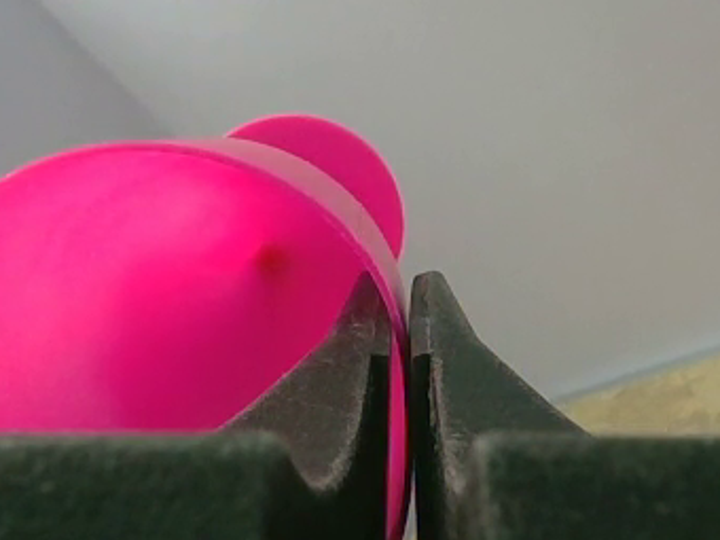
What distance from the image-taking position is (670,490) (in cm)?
3.4

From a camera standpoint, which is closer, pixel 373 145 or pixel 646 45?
pixel 646 45

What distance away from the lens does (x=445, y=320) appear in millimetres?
117

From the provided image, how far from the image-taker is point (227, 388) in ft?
0.570

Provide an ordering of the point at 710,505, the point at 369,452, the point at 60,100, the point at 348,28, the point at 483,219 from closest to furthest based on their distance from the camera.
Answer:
the point at 710,505, the point at 369,452, the point at 348,28, the point at 483,219, the point at 60,100

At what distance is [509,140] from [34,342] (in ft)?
2.264

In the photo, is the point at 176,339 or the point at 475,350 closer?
the point at 475,350

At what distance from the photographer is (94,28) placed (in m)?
0.994

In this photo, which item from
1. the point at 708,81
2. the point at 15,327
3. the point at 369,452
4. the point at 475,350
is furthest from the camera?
the point at 708,81

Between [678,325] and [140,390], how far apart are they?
779 millimetres

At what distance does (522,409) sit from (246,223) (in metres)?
0.092

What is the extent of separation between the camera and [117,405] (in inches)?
6.62

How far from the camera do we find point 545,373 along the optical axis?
1007mm

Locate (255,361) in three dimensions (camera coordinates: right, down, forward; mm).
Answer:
(-21, 18, 174)

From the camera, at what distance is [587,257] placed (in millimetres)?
852

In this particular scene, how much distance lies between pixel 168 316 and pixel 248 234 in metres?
0.023

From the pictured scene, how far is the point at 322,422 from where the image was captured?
0.084 meters

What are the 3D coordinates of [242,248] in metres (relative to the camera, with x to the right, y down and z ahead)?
(-0.023, -0.004, 0.169)

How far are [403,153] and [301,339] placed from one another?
0.728 m

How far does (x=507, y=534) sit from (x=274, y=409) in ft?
0.187

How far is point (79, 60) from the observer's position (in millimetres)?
1028

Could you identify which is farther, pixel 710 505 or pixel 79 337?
pixel 79 337

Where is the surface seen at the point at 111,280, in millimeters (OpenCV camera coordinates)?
(-48, 2, 164)
